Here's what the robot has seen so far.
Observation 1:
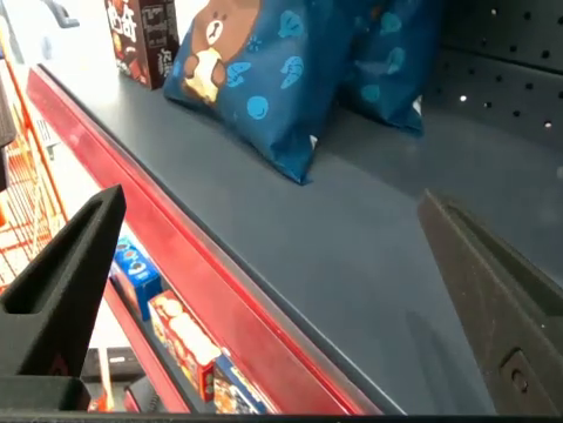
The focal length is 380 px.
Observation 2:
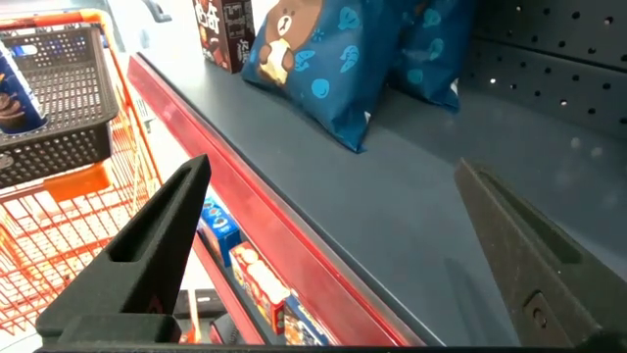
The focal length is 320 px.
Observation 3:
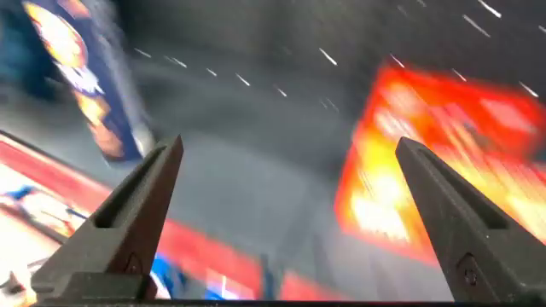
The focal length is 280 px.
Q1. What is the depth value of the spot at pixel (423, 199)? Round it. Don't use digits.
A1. Ten centimetres.

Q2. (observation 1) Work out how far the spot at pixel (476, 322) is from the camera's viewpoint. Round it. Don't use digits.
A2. Ten centimetres.

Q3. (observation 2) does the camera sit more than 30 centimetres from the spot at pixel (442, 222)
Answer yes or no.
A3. No.

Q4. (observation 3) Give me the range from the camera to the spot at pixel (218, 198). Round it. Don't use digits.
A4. Thirty-three centimetres.

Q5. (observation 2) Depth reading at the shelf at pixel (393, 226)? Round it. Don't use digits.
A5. Nineteen centimetres.

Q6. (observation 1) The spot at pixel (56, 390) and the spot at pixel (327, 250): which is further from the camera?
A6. The spot at pixel (327, 250).

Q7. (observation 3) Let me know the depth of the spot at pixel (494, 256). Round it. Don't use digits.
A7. Seven centimetres.

